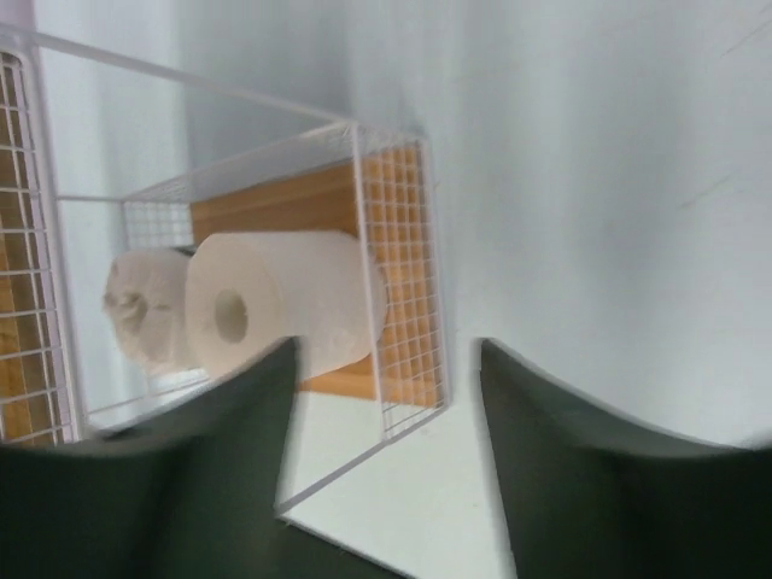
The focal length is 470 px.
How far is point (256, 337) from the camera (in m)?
0.304
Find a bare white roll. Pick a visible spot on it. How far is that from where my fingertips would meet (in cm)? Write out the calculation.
Where the fingertips would meet: pixel (387, 346), depth ≈ 14.9 cm
Bare white roll: pixel (261, 288), depth ≈ 29.5 cm
Ahead = object depth - fingertip depth = 29.5 - 14.9 = 14.6 cm
Right of the fingertips ≈ -8.0 cm
Down from the fingertips ≈ -1.9 cm
Total distance = sqrt(ahead^2 + right^2 + down^2) = sqrt(14.6^2 + (-8.0)^2 + (-1.9)^2) = 16.8 cm
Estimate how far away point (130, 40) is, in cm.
55.8
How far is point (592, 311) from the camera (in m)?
0.285
